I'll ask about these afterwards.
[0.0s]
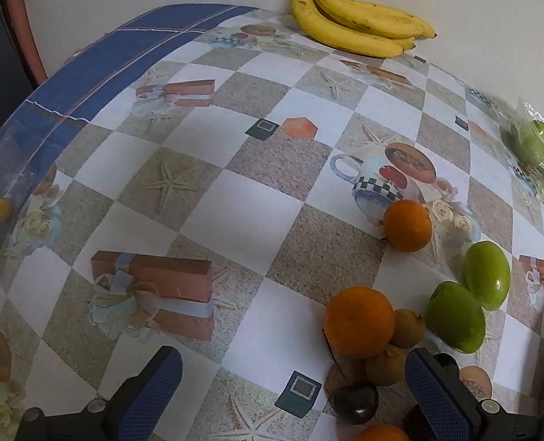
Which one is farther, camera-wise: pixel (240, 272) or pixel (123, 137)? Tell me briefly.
Farther: pixel (123, 137)
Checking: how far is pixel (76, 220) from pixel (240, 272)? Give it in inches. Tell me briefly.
The distance is about 5.9 inches.
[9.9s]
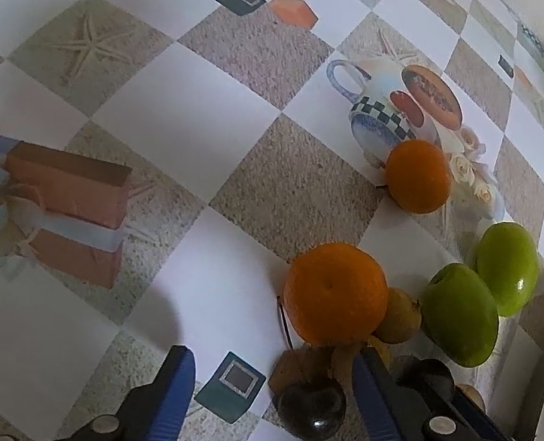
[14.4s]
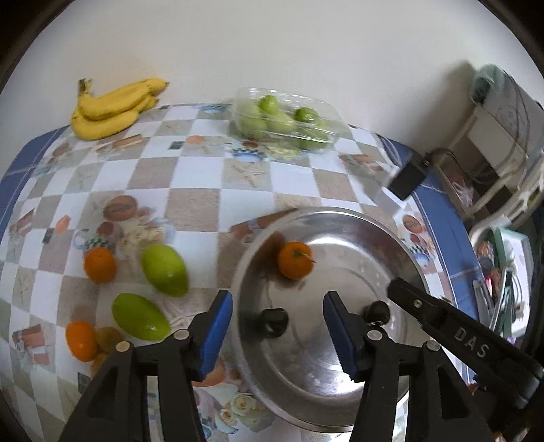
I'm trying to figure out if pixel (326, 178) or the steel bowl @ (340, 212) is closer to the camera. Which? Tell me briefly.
The steel bowl @ (340, 212) sits closer.
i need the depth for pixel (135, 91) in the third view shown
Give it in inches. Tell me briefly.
Somewhere near 9.7 inches.
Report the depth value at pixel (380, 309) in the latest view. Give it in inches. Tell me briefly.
The depth is 7.6 inches.
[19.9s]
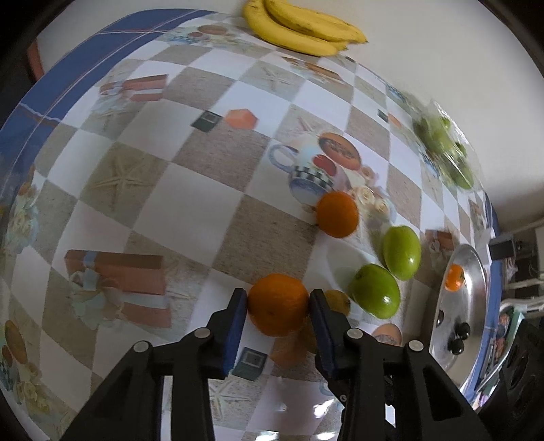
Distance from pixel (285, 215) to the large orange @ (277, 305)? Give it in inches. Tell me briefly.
Estimated: 3.0 inches.
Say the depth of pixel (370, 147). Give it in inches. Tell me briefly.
Somewhere near 8.4 inches.
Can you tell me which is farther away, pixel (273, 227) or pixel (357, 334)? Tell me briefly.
Pixel (273, 227) sits farther back.
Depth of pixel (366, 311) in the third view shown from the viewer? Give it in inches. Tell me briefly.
Close to 8.1 inches.
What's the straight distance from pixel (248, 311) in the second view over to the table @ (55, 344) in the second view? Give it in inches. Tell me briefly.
Looks like 3.1 inches.
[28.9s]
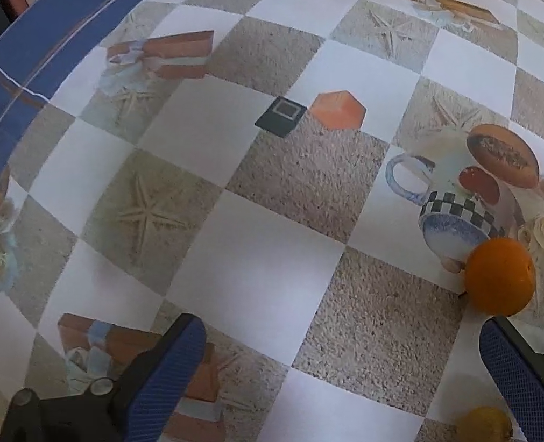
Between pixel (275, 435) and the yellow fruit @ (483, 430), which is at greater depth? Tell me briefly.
My answer is pixel (275, 435).
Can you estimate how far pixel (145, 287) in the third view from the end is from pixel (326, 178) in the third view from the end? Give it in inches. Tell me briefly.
Estimated: 11.2 inches.
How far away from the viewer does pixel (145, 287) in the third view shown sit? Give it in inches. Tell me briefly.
Around 6.9 inches.
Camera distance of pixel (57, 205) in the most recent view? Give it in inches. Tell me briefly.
Looks like 6.9 inches.
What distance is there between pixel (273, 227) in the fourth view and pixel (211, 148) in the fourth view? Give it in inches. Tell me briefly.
It's about 3.3 inches.
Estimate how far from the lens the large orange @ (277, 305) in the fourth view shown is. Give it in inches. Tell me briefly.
It's 4.5 inches away.
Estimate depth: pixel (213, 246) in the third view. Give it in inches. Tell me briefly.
It's 8.4 inches away.
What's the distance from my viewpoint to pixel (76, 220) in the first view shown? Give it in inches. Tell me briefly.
Roughly 7.2 inches from the viewpoint.
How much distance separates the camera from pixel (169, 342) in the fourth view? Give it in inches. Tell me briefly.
4.7 inches from the camera.
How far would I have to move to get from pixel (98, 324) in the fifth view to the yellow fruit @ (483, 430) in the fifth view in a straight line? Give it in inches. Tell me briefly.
roughly 7.4 inches
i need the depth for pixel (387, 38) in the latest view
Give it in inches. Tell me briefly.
The camera is 7.7 inches from pixel (387, 38) in the latest view.
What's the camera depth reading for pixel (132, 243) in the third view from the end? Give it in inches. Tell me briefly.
Pixel (132, 243) in the third view from the end sits about 7.5 inches away.
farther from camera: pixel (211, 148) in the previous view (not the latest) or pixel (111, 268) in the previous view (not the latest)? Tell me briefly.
Pixel (211, 148) in the previous view (not the latest) is deeper.
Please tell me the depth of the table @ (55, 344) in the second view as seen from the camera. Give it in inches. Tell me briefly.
It's 4.6 inches away.
